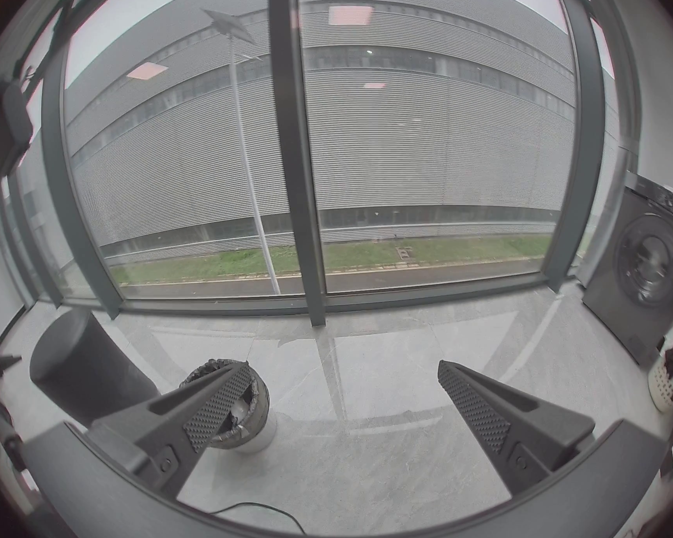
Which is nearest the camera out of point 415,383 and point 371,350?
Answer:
point 415,383
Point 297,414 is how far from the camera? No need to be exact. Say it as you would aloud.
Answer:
twenty-three inches
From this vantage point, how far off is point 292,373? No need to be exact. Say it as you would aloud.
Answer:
twenty-eight inches
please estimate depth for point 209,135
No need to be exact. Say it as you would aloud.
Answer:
twenty-three inches
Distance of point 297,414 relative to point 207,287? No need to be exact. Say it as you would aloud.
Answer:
thirty-one inches
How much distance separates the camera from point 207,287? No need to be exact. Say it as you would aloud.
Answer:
thirty-eight inches
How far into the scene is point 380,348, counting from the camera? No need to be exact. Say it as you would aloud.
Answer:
thirty-one inches
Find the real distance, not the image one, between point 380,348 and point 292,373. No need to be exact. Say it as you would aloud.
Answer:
fourteen inches
